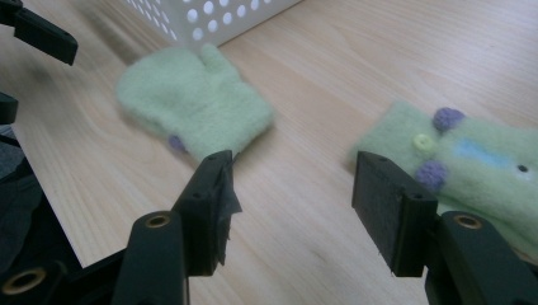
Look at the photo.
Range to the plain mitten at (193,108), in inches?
7.0
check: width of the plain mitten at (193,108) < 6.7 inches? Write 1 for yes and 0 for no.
1
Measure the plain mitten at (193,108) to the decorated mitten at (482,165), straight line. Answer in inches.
6.5
